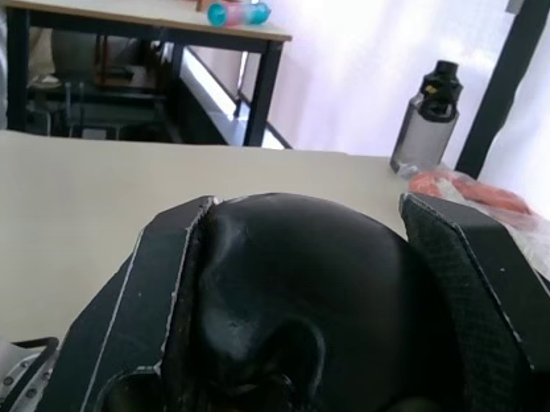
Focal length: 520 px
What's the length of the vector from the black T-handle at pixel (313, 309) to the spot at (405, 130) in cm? 82.9 centimetres
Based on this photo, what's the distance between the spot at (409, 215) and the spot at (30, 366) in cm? 28.2 centimetres
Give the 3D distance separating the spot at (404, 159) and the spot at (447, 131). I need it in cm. 8.4 centimetres
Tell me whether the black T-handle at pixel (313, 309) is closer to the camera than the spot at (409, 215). Yes
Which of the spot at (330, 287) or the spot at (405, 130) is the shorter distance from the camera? The spot at (330, 287)
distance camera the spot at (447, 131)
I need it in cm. 83.5 centimetres
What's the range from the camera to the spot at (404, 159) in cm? 87.2 centimetres
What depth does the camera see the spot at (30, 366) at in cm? 29.9 centimetres
